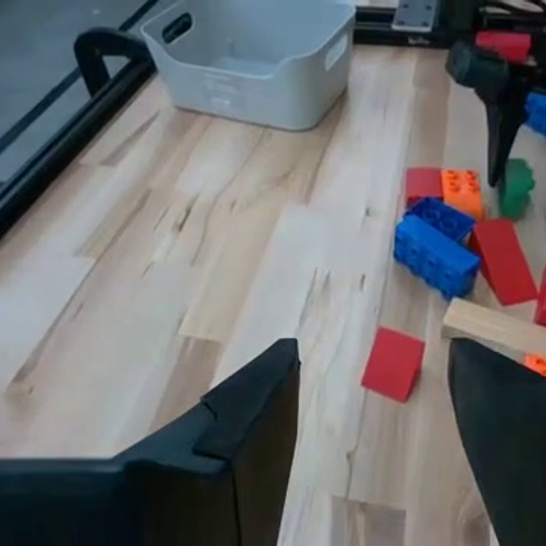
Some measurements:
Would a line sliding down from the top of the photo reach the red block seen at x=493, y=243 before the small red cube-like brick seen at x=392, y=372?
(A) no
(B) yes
(B) yes
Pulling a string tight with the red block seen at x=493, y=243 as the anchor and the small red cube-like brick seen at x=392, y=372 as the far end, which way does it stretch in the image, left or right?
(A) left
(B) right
(A) left
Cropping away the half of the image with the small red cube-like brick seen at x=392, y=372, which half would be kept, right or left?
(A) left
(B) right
(A) left
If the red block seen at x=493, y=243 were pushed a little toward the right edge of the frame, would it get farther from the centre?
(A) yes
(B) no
(A) yes
